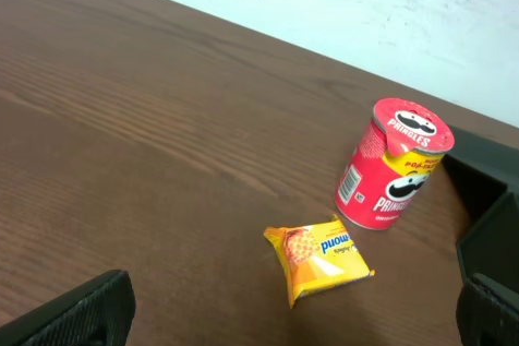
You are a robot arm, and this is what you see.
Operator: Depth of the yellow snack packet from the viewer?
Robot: 0.257 m.
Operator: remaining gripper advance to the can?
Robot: 0.180 m.
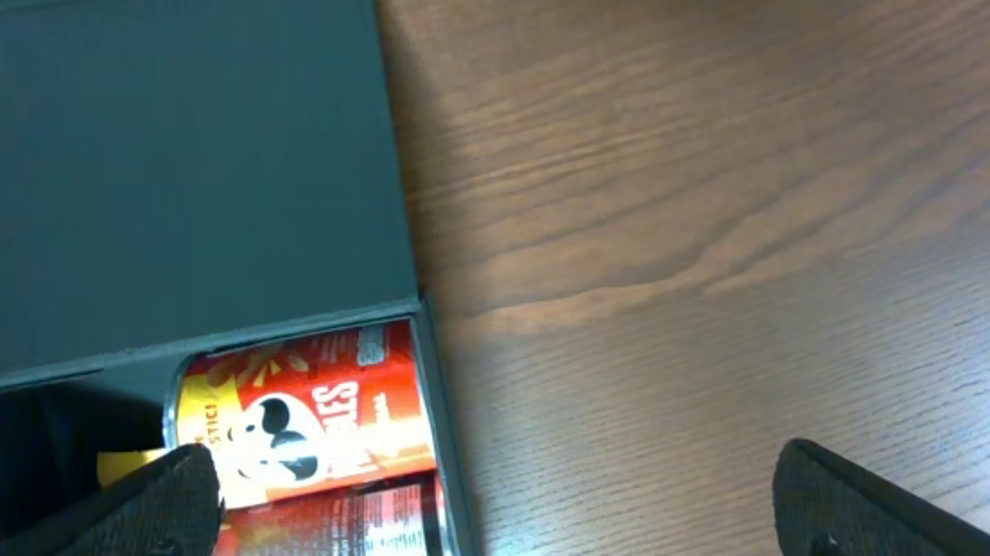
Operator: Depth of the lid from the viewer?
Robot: 0.230 m.
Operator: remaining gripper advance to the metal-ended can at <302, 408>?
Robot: 0.110 m.
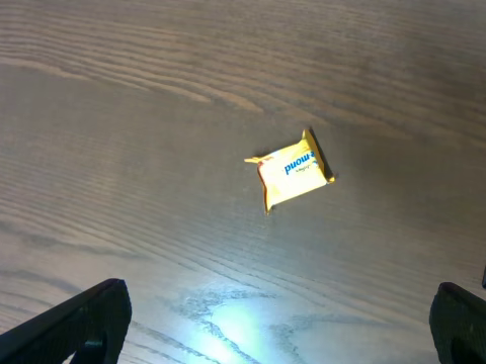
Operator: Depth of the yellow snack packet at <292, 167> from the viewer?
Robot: 0.316 m.
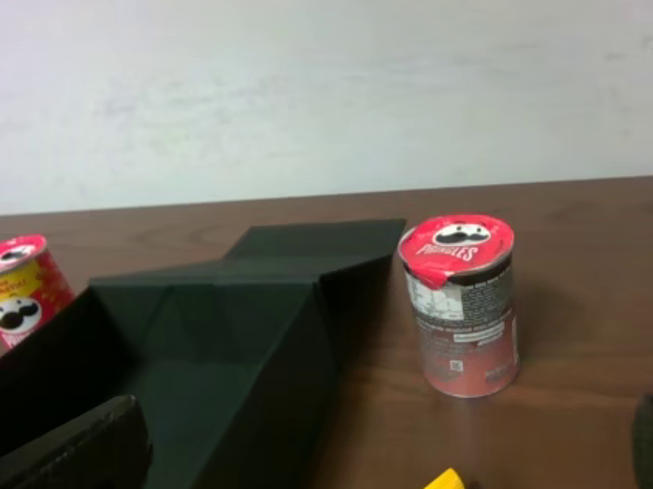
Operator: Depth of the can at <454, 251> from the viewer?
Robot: 0.294 m.
